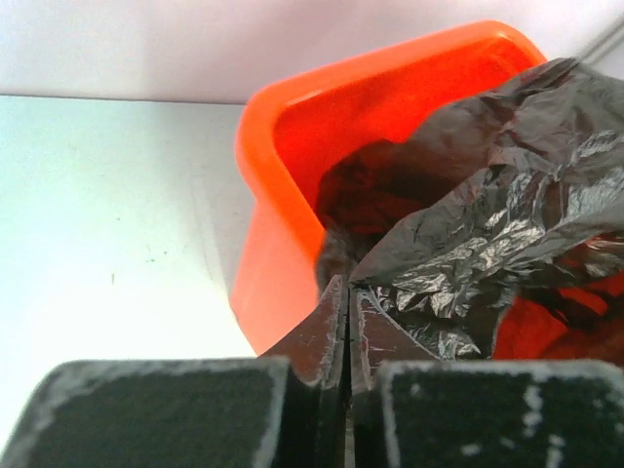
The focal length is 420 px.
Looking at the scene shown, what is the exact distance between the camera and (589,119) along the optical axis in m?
0.16

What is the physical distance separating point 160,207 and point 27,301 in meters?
0.19

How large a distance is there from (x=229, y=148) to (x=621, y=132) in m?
0.58

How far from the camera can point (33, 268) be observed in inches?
20.79

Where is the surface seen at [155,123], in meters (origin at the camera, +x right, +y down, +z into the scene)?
(-0.230, -0.164, 0.646)

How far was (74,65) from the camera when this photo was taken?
22.35 inches

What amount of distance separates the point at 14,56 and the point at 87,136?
0.12 metres

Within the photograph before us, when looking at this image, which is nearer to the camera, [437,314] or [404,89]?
[437,314]

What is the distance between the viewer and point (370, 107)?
319 millimetres

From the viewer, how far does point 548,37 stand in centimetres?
70.0

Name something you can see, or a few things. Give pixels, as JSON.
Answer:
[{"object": "film", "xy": [544, 195]}]

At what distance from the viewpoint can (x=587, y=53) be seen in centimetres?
75.4

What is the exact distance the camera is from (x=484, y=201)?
0.14m

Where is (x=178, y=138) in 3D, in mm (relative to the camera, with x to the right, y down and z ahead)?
(-197, -142, 649)

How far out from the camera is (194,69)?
0.61 meters

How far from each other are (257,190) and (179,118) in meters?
0.48

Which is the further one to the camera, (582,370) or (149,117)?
(149,117)

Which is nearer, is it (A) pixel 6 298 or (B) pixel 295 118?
(B) pixel 295 118
